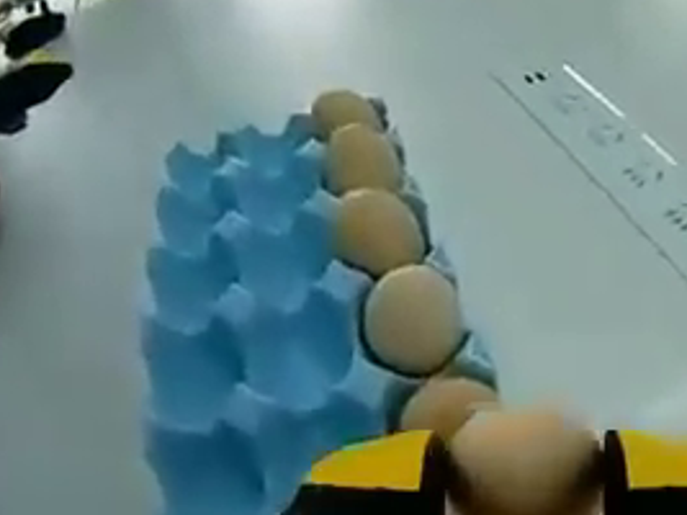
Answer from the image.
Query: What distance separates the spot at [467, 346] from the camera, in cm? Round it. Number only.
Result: 20
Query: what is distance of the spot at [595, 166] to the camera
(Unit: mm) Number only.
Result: 299
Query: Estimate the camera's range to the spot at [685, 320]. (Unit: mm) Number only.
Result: 220
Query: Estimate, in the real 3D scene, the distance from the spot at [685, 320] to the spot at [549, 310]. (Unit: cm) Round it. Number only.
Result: 7
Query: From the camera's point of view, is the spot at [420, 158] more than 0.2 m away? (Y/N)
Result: Y
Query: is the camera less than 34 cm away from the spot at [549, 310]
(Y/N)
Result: Y
